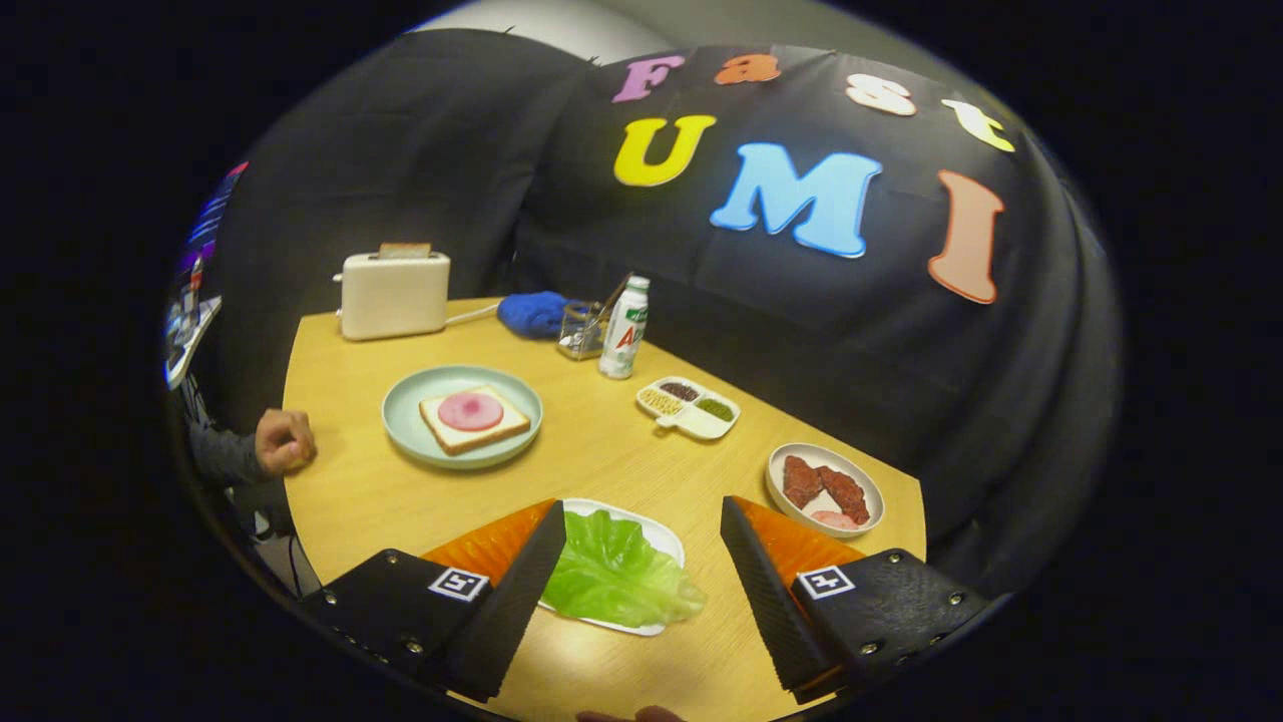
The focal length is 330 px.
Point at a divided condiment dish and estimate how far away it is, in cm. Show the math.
Location: (688, 406)
Opposite edges: (643, 388), (730, 430)
Apparent size = √((730 − 643)² + (430 − 388)²) = 97 px
True size ≈ 15.5 cm
Depth = focal length × true size / apparent size = 330 × 15.5 / 97 = 52.7 cm
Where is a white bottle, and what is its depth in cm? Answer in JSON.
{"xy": [626, 327], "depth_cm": 53.5}
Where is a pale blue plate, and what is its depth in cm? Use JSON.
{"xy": [411, 426], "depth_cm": 28.8}
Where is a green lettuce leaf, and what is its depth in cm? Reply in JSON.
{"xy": [612, 573], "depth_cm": 19.1}
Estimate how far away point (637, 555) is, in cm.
21.5
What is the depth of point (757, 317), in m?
0.653
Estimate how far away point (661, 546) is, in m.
0.247
